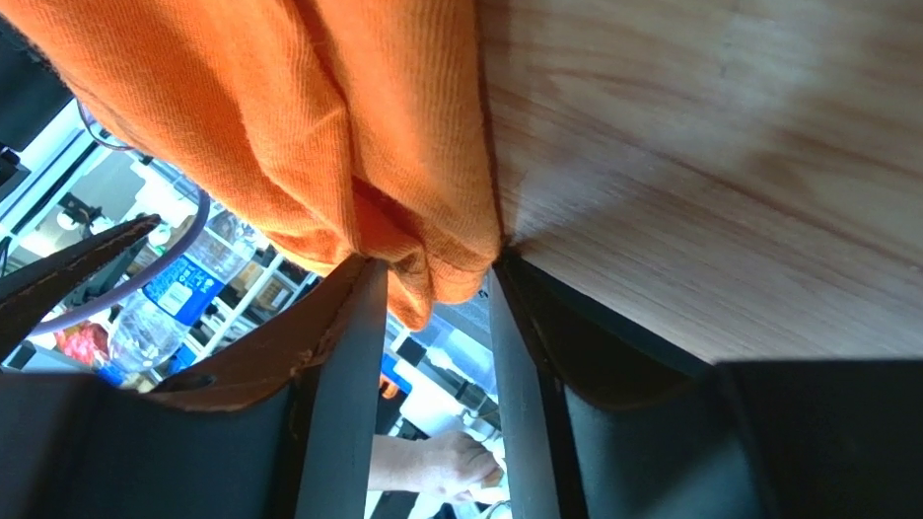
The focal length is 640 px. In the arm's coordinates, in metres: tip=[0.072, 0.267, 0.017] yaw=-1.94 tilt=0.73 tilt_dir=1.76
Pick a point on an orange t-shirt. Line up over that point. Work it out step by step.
Orange t-shirt: at (257, 51)
Where the gripper would land: (434, 255)
Error right in the image: about -0.023 m
Error up in the image: about 0.075 m
Image right, in the arm's axes = (cos(yaw), sin(yaw)) = (cos(-1.94), sin(-1.94)) = (-0.361, -0.933)
Image up, in the arm's axes = (-sin(yaw), cos(yaw)) = (0.933, -0.361)
Move = error right * image right + error up * image up = -0.023 * (-0.361, -0.933) + 0.075 * (0.933, -0.361) = (0.078, -0.006) m
Goal = tip + move = (0.072, 0.267) + (0.078, -0.006) = (0.150, 0.261) m
Length of the move = sqrt(0.078^2 + (-0.006)^2) = 0.078 m
Lined up to begin with (within 0.02 m)? 0.078 >= 0.02, so no
